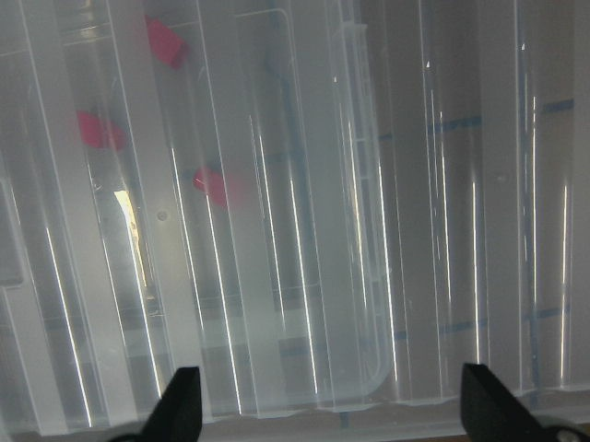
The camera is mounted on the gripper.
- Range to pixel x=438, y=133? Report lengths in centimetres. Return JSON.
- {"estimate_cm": 47.4}
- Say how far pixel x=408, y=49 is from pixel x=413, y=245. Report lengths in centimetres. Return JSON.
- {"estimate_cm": 21.9}
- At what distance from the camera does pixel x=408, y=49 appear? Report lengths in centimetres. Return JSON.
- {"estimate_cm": 45.7}
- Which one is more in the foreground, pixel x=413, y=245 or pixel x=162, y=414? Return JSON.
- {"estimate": "pixel x=162, y=414"}
